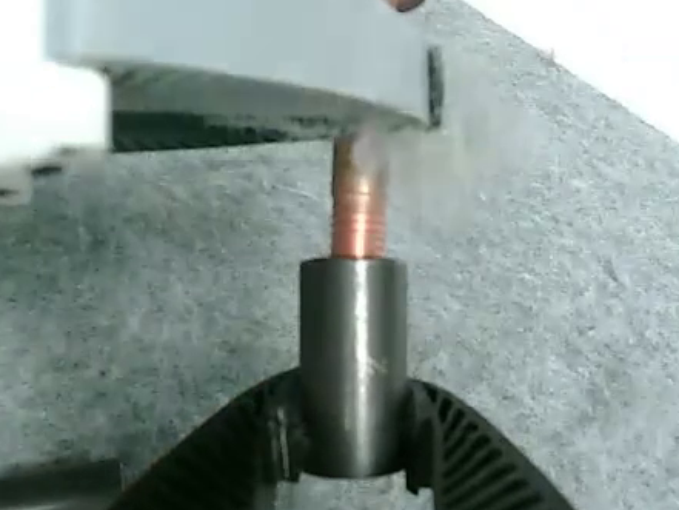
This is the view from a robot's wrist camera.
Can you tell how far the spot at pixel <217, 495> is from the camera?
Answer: 8.9 centimeters
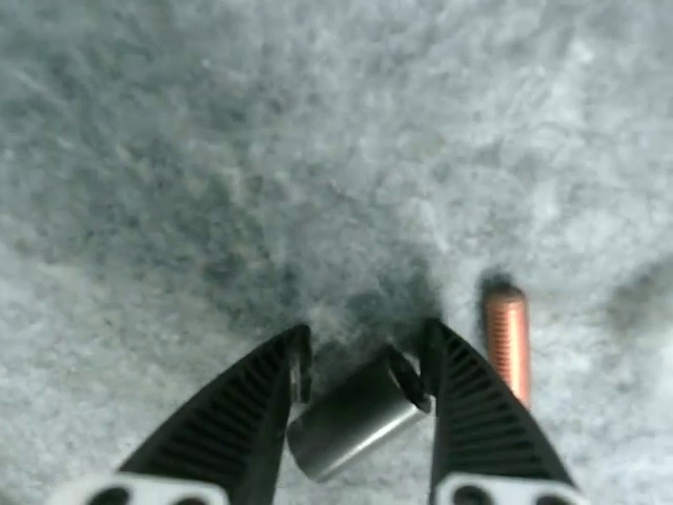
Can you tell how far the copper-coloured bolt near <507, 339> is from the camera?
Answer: 12.2 centimeters
